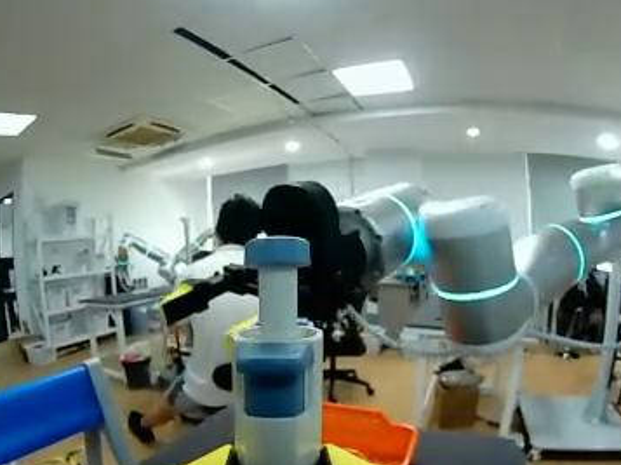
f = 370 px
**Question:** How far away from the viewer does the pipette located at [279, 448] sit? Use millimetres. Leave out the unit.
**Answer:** 81

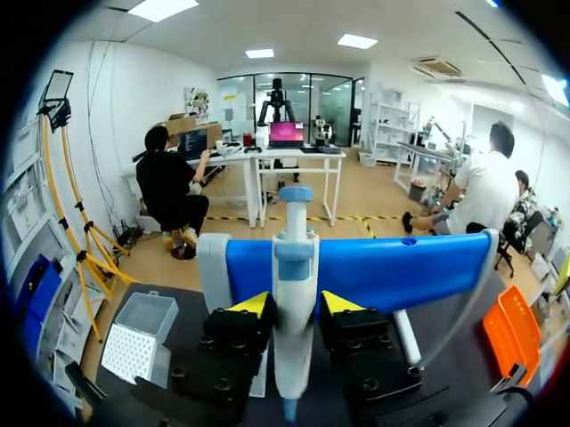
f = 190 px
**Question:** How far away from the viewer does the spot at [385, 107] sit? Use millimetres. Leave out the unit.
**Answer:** 3376

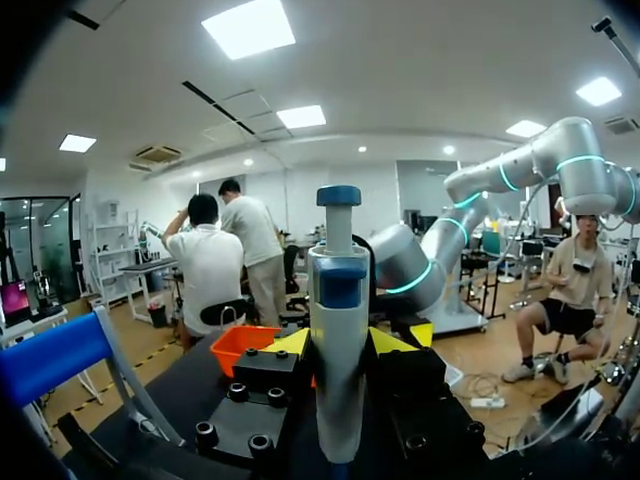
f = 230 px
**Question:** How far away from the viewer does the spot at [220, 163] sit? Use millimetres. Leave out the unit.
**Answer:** 4279

